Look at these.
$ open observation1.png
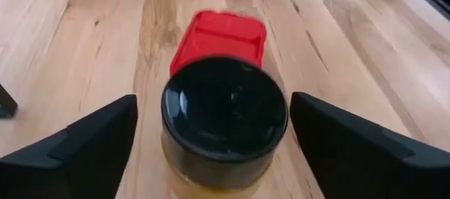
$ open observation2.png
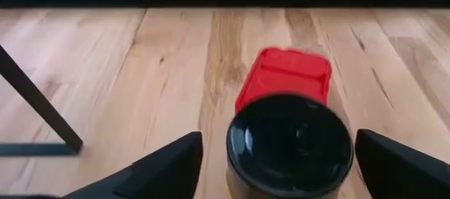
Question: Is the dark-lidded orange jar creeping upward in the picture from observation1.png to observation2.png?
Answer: no

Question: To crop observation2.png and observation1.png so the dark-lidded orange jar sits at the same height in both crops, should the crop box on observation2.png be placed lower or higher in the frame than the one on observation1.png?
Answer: lower

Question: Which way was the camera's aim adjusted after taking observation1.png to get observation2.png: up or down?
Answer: up

